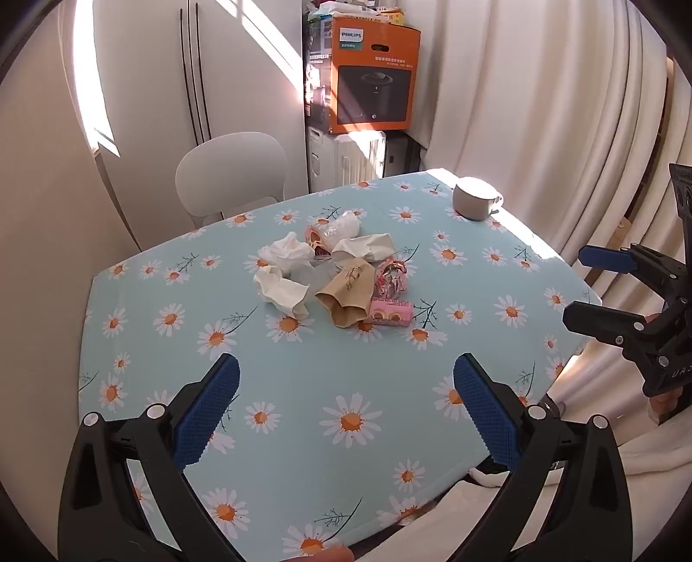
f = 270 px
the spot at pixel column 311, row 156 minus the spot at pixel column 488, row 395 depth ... 119.3 cm
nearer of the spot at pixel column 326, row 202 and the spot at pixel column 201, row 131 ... the spot at pixel column 326, row 202
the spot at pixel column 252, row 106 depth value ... 95.6 cm
